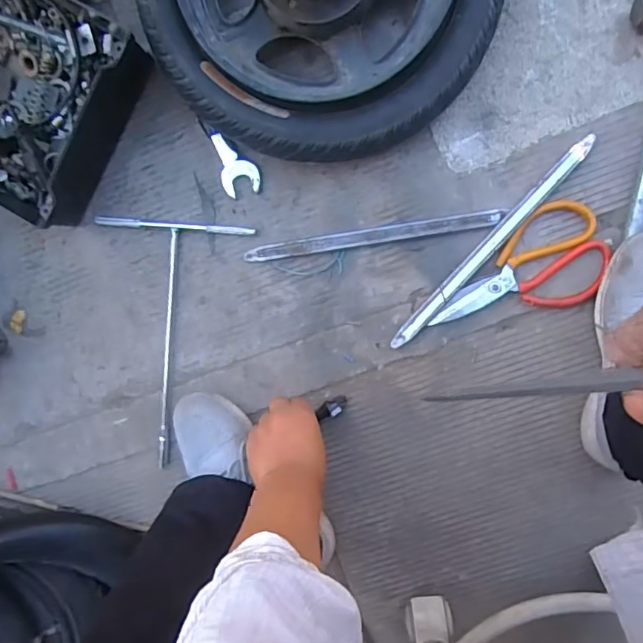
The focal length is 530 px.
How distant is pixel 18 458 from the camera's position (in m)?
0.64

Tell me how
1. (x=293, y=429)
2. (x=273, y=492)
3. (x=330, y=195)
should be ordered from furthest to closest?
1. (x=330, y=195)
2. (x=293, y=429)
3. (x=273, y=492)

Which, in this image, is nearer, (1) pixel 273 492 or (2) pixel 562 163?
(1) pixel 273 492

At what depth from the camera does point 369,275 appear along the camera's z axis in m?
0.59

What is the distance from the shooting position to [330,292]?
0.59 m

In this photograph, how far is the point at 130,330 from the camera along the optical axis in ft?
2.04

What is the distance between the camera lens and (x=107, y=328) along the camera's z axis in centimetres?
62.4

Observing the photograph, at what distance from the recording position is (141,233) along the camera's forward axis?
607 millimetres

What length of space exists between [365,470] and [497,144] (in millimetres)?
389

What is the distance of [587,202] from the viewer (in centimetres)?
55.9

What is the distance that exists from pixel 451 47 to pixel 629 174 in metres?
0.23

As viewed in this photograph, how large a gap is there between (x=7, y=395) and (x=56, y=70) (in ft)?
1.26

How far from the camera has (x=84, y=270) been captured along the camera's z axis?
24.18 inches

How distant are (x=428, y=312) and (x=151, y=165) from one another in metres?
0.35

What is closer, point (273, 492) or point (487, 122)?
point (273, 492)

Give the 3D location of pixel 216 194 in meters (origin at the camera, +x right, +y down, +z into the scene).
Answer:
(-0.117, -0.142, 0.589)

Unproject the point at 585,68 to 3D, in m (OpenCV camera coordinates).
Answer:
(0.273, -0.261, 0.544)

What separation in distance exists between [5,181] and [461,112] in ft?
1.66

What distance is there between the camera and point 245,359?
61.2cm

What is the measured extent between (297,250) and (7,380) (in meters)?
0.40

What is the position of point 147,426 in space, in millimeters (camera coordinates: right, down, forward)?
(-208, 125, 630)

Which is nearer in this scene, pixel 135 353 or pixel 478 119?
pixel 478 119

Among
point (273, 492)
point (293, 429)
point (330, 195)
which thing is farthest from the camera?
point (330, 195)
